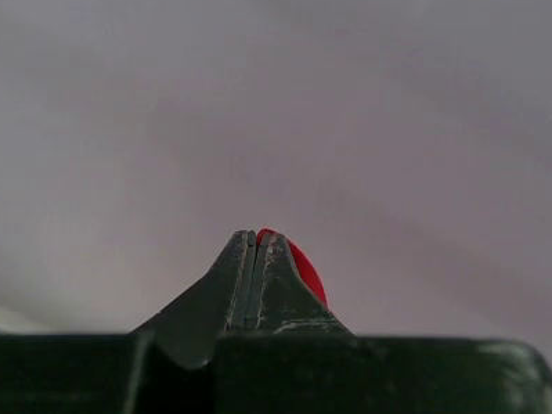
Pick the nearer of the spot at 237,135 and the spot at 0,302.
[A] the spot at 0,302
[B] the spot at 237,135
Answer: [B] the spot at 237,135
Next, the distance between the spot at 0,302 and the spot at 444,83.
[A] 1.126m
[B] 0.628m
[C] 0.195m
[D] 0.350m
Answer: [B] 0.628m
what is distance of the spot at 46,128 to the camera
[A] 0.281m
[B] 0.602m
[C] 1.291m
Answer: [B] 0.602m
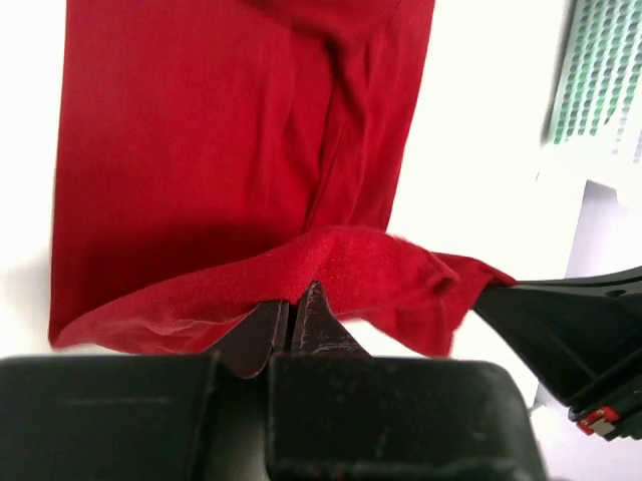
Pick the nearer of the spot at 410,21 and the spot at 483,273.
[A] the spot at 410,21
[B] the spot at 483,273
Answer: [B] the spot at 483,273
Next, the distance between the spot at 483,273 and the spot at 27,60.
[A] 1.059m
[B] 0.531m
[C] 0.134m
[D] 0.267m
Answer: [D] 0.267m
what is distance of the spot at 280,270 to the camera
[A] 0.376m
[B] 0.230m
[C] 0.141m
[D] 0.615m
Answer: [C] 0.141m
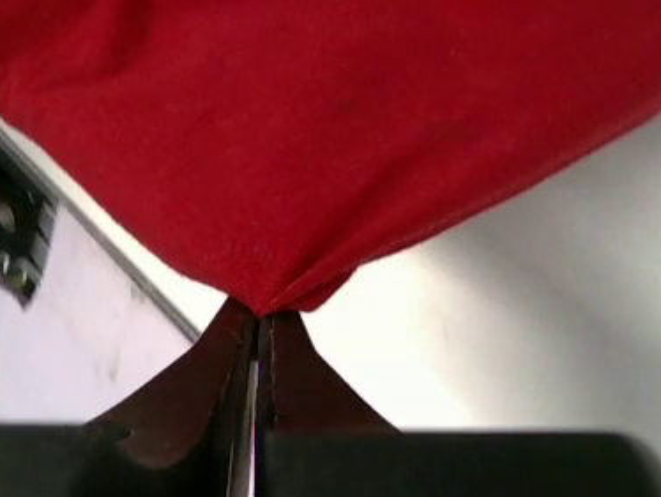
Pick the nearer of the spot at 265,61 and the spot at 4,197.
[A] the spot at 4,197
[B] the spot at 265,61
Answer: [B] the spot at 265,61
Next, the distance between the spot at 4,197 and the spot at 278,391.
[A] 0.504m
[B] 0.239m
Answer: [A] 0.504m
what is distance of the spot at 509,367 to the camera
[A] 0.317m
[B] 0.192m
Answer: [A] 0.317m
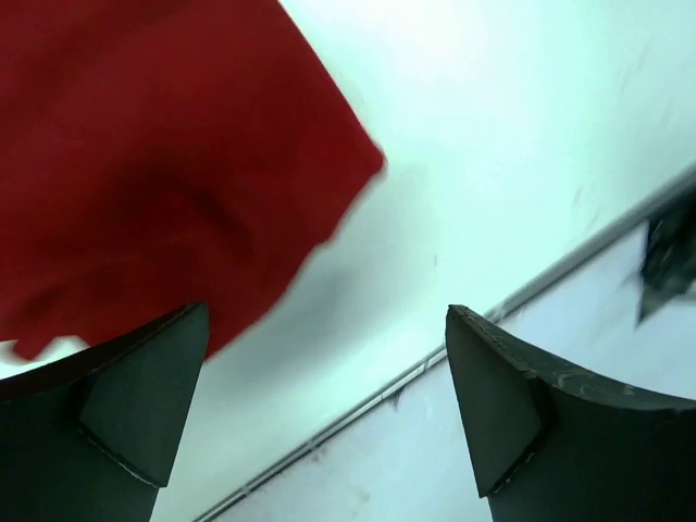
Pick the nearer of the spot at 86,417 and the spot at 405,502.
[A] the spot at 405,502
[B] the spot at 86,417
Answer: [B] the spot at 86,417
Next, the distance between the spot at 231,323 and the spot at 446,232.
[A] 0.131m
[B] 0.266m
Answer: [A] 0.131m
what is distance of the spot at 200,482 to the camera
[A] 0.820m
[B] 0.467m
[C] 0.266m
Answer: [C] 0.266m
